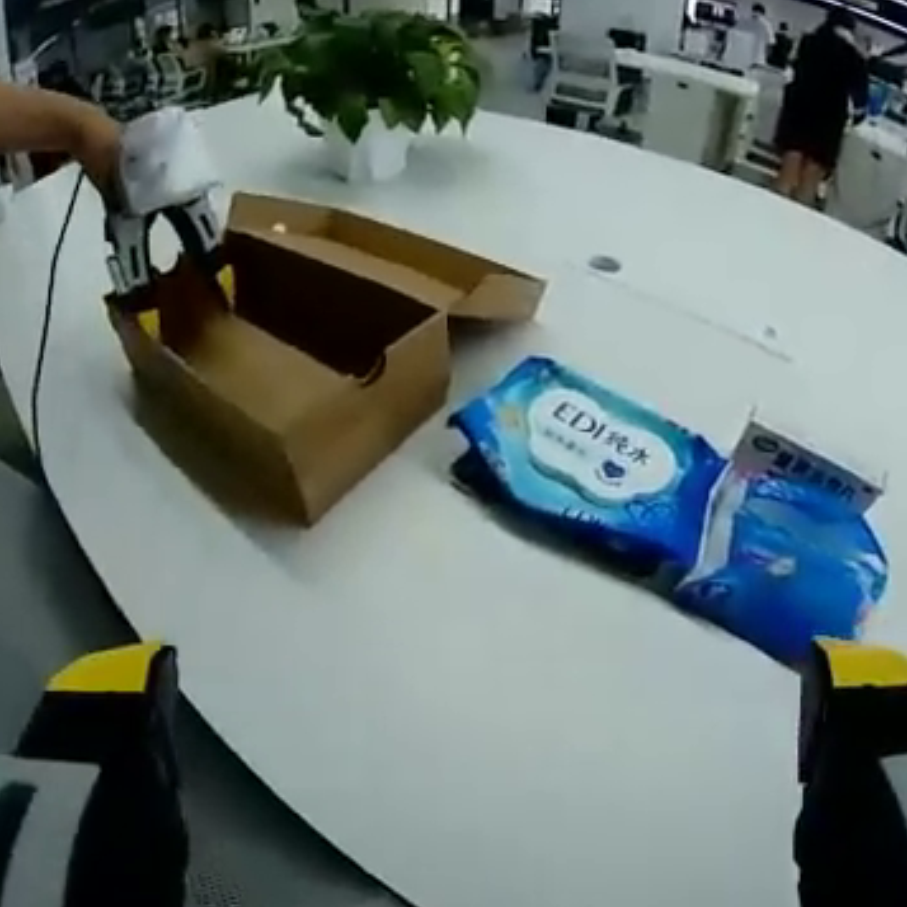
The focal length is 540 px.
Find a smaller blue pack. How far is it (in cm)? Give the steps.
Location: (567, 453)
Opposite edges: (469, 404), (701, 525)
Size in the image = √((701 - 469)² + (525 - 404)²) = 262 px
Real size ≈ 17.4 cm
Distance = focal length × real size / size in the image = 540 × 17.4 / 262 = 35.9 cm
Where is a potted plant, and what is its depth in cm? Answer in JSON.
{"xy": [364, 77], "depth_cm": 64.9}
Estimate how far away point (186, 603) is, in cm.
29.4
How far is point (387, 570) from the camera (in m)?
0.33
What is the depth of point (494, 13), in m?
4.82
